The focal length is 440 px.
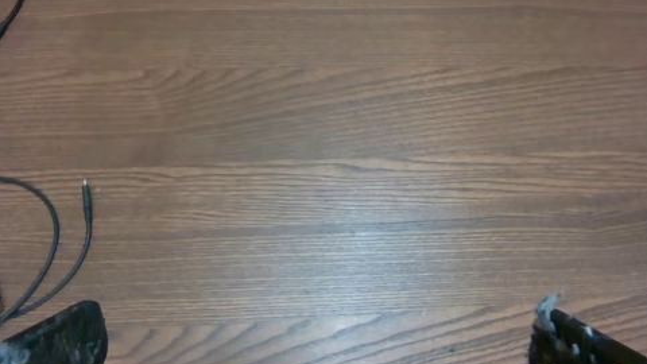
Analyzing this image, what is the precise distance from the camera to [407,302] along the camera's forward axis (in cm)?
42.7

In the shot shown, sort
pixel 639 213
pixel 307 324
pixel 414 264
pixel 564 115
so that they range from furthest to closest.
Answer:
pixel 564 115 → pixel 639 213 → pixel 414 264 → pixel 307 324

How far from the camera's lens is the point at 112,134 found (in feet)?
1.53

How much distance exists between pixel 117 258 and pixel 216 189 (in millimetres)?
114

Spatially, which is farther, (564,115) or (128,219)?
(564,115)

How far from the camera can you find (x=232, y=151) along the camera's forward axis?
0.47 meters

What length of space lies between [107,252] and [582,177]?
0.51m

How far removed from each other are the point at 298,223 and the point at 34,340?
14.76 inches

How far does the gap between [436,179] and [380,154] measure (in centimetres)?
6.6

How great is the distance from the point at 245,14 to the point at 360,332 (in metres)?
0.40

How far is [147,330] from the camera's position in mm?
399

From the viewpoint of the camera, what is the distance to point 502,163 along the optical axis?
0.49 m

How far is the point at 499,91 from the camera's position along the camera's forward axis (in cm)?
52.9

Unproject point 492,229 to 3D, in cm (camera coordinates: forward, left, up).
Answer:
(46.2, -17.8, -5.0)

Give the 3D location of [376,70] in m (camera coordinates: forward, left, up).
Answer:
(0.525, -0.064, 0.134)

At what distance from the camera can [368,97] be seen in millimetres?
510

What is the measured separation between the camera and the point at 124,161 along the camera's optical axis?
1.502ft

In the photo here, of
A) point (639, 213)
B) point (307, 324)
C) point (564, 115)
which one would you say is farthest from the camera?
point (564, 115)

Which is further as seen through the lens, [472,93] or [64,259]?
[472,93]

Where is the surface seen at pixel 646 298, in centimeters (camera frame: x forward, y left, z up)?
(44.7, -33.2, -12.0)

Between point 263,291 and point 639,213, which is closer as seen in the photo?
point 263,291

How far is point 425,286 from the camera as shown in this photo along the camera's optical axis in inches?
17.09

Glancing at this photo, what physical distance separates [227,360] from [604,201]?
0.43m
